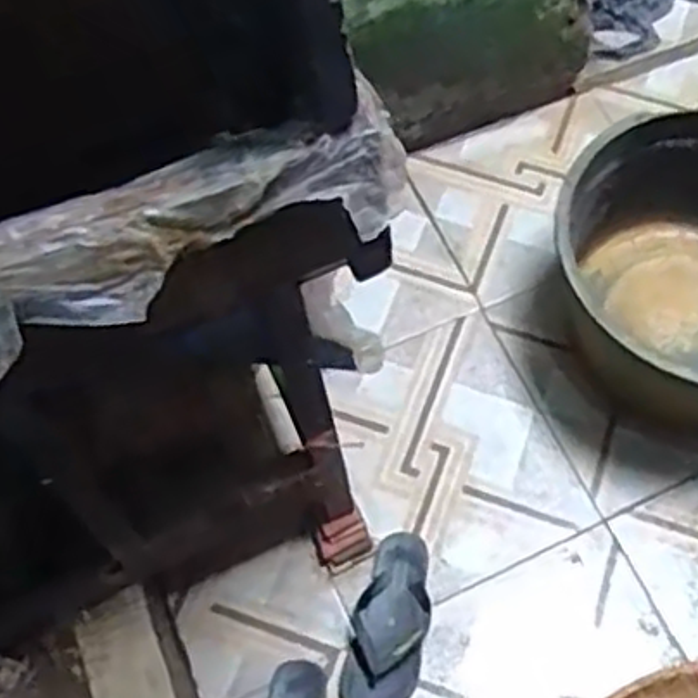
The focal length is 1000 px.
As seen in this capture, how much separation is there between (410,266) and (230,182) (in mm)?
1000

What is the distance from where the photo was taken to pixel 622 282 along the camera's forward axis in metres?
1.696

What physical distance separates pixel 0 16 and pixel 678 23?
1.601 meters

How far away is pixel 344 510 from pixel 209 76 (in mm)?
855

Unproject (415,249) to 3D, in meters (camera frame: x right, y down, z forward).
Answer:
(0.116, -0.173, 1.710)

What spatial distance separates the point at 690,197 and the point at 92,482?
1.110 metres

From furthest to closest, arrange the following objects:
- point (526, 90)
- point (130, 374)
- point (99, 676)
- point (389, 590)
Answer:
point (526, 90), point (389, 590), point (99, 676), point (130, 374)

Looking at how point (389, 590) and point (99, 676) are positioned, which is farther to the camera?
point (389, 590)

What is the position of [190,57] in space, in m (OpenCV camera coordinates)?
(-0.113, -0.210, 0.714)

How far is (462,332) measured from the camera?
1.655 metres

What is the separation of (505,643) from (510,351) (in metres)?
0.455

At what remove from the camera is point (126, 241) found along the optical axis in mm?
700

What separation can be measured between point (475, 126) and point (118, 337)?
110.9 centimetres

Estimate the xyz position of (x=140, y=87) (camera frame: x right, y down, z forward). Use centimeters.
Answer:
(-15.1, -19.2, 73.1)

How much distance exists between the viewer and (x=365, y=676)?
54.41 inches

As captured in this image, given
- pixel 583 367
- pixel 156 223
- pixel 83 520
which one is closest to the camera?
pixel 156 223

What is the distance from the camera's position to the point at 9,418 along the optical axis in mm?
908

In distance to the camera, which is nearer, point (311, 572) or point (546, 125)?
point (311, 572)

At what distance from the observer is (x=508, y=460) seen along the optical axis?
1.560 metres

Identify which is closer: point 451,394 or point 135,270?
point 135,270

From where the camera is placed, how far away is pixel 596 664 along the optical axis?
1408 millimetres

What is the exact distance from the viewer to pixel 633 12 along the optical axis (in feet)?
6.198

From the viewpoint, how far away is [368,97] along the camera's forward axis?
734mm
